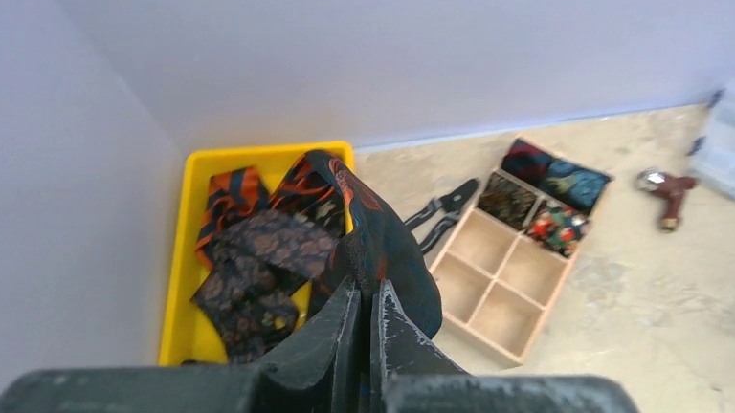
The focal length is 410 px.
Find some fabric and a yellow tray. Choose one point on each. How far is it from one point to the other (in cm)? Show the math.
Fabric: pixel (526, 162), depth ~ 58.8 cm
Yellow tray: pixel (191, 342), depth ~ 53.6 cm
Offset in the image plane ~ 51.4 cm
Depth offset = 58.8 - 53.6 = 5.2 cm
Straight-line distance = sqrt(offset in the image plane**2 + depth offset**2) = sqrt(51.4**2 + 5.2**2) = 51.7 cm
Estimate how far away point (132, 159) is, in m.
0.486
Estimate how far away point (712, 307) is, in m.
0.589
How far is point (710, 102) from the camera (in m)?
0.730
